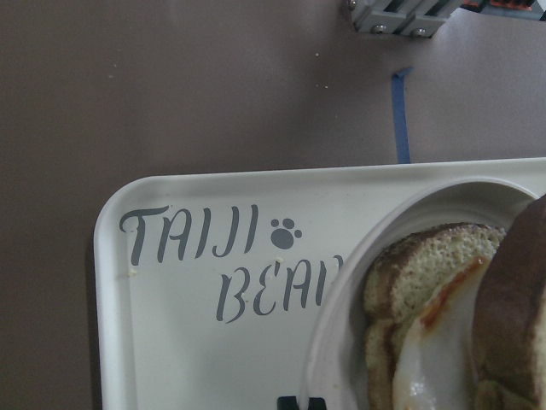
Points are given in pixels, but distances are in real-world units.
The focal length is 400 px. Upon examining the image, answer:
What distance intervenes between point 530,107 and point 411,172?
0.442 feet

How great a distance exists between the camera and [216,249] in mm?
236

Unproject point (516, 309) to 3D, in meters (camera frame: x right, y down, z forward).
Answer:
(0.081, 0.034, 0.132)

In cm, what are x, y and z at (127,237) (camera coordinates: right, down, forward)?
(-8.2, 1.7, 22.4)

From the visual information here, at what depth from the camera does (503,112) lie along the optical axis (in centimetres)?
31.3

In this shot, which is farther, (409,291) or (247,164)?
(247,164)

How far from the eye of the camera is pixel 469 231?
0.601ft

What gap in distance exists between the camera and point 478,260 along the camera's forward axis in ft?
0.562

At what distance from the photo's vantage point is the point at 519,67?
1.067ft

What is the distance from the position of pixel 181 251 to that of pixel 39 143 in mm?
99

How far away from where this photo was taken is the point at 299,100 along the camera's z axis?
26.7cm

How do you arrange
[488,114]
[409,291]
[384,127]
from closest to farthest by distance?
[409,291] < [384,127] < [488,114]

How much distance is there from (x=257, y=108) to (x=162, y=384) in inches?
6.86

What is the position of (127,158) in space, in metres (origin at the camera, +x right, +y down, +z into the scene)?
(-0.085, -0.029, 0.233)

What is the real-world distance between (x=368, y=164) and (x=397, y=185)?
25 millimetres

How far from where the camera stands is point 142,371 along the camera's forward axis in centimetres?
21.5

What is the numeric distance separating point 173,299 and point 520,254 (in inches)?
6.74

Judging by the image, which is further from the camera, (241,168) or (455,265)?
(241,168)

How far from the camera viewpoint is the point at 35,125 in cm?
22.2

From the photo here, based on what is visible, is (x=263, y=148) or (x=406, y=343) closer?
(x=406, y=343)

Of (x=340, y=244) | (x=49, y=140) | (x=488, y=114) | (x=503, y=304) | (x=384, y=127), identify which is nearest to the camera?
(x=503, y=304)

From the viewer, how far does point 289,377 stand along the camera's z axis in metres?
0.236

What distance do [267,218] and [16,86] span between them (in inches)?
6.35
